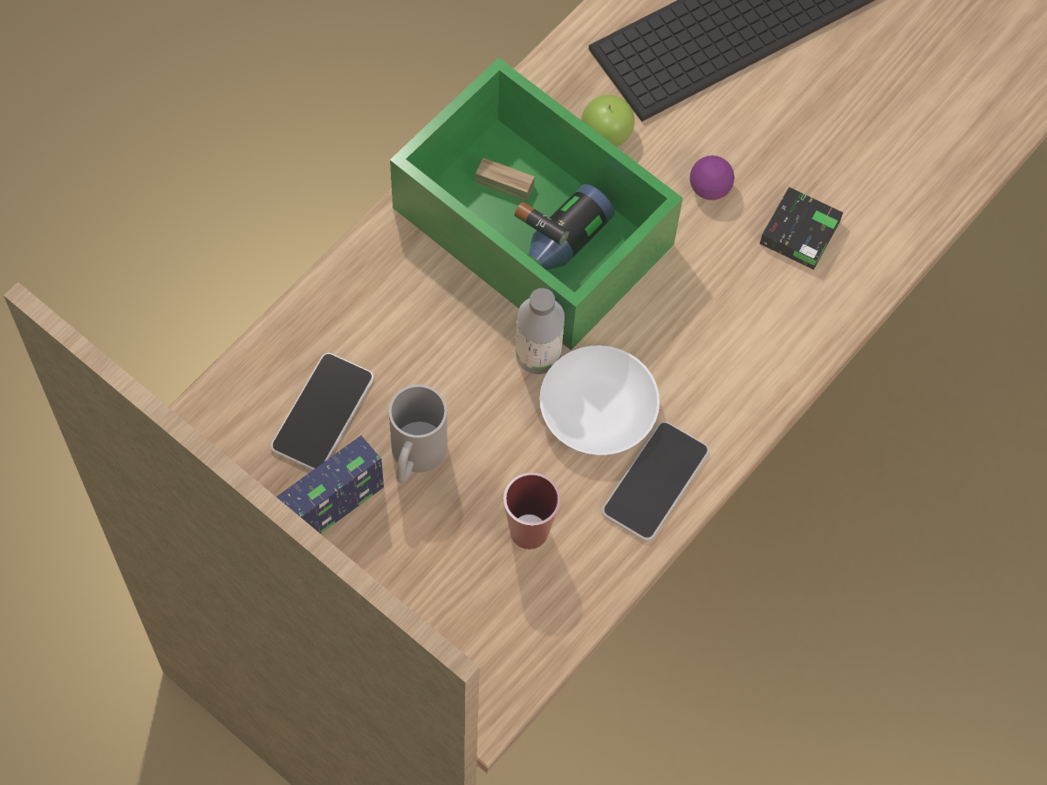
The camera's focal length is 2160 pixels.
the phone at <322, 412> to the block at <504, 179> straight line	0.4m
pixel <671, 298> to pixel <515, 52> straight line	1.2m
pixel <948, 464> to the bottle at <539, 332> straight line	1.1m
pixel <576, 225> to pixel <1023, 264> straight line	1.2m
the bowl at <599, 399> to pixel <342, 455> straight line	0.3m
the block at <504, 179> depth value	2.7m
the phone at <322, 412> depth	2.6m
